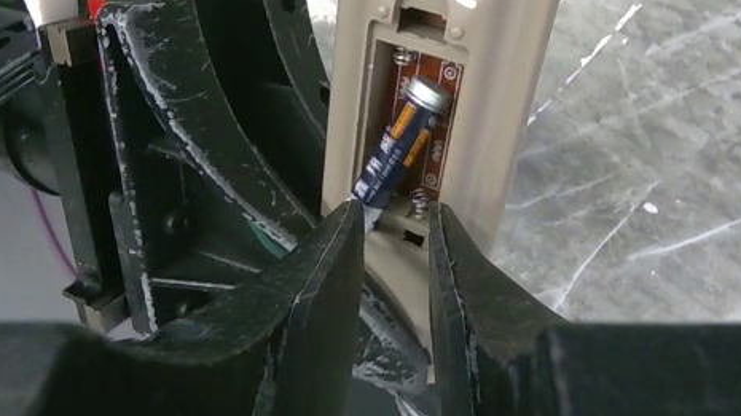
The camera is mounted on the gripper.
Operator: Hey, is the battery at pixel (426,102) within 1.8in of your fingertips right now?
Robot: Yes
